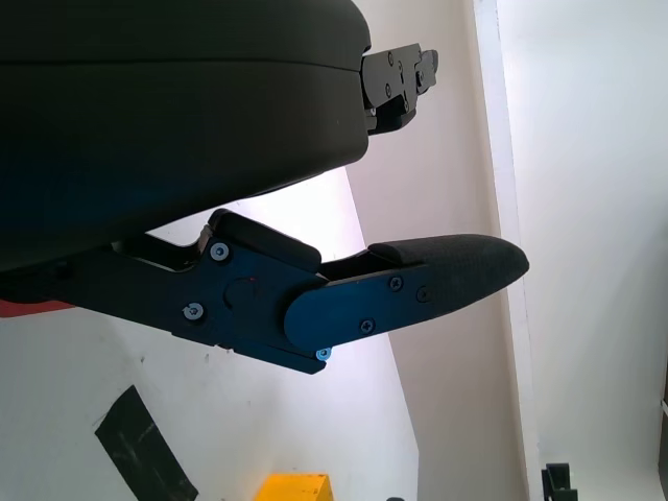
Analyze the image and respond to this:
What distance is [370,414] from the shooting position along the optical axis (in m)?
0.491

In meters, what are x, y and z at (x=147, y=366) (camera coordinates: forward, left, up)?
(0.204, 0.093, -0.060)

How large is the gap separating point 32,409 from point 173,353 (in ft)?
0.241

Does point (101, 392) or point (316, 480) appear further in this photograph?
point (316, 480)

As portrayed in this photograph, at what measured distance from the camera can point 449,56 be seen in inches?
18.12

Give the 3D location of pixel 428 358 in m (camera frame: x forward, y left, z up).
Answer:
(0.614, -0.144, -0.168)

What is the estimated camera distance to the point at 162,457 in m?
0.202

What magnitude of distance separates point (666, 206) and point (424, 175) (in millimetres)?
307

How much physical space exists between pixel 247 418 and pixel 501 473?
0.575 metres

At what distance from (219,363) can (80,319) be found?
3.89 inches

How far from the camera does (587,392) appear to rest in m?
0.636

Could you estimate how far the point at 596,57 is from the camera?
47.1 cm

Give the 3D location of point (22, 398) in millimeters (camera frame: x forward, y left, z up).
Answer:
(151, 115, -56)

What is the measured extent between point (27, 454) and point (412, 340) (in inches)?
20.40

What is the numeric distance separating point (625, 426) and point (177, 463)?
71.6 cm

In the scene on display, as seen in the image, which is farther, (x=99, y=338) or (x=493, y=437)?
(x=493, y=437)

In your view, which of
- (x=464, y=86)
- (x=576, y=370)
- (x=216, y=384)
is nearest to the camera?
(x=216, y=384)

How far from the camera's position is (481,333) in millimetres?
577

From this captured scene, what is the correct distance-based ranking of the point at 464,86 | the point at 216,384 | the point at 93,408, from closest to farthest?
the point at 93,408 < the point at 216,384 < the point at 464,86

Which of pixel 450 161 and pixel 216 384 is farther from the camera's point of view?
pixel 450 161

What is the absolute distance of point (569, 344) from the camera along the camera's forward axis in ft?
2.010

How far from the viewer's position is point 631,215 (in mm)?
525

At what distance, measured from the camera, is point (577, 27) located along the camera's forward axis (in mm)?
465
